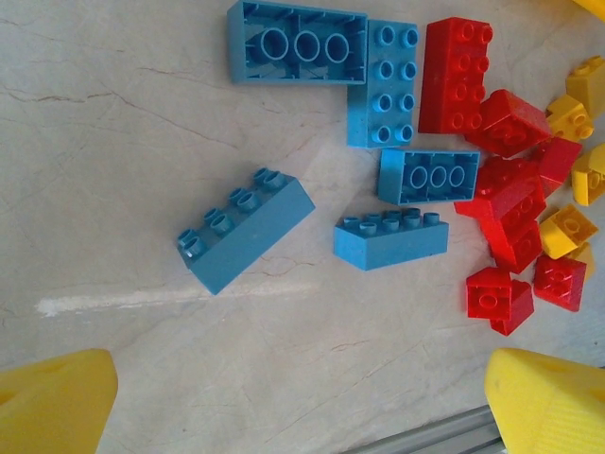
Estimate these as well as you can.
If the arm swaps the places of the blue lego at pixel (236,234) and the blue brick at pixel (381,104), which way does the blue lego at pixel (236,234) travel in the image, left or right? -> right
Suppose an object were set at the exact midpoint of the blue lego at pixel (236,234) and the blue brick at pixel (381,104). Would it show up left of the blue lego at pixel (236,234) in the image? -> no
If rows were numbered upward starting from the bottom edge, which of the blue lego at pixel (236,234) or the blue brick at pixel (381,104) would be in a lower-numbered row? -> the blue lego
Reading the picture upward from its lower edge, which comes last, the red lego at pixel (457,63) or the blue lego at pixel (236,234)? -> the red lego
